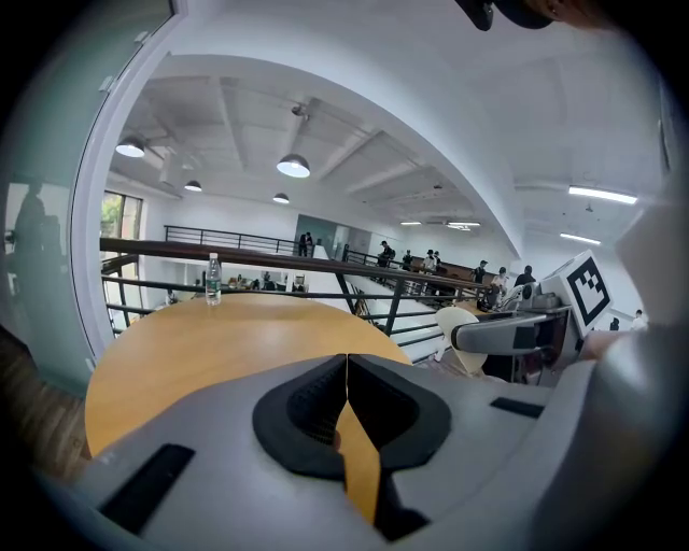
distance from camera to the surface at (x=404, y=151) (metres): 3.1
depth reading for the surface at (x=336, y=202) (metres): 6.6
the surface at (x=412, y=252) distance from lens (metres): 6.4
